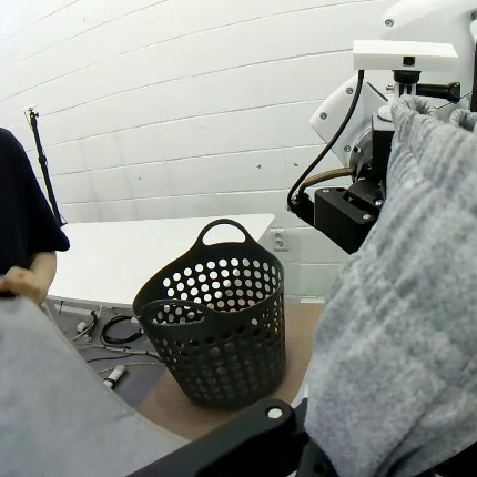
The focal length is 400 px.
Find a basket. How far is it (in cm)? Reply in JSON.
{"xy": [233, 333], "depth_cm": 53.2}
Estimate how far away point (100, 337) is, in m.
1.98
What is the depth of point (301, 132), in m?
1.69
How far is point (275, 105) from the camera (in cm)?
167.9
